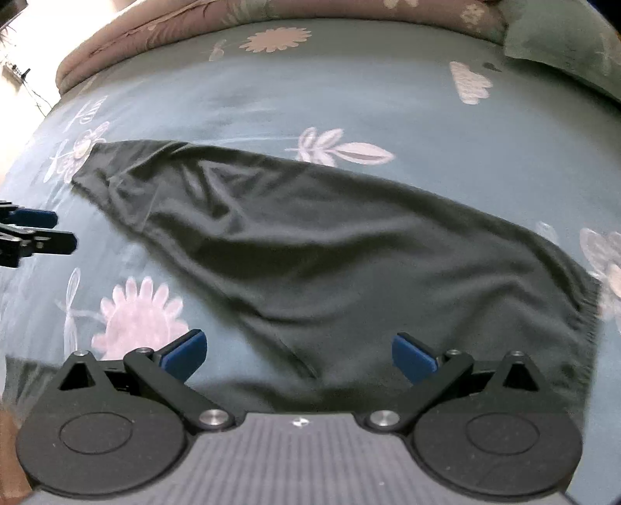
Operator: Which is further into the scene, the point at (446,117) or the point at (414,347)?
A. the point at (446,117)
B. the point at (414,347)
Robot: A
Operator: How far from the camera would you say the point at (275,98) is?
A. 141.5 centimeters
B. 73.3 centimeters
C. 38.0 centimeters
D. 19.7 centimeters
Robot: C
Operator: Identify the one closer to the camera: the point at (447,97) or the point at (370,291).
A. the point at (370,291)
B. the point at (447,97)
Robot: A
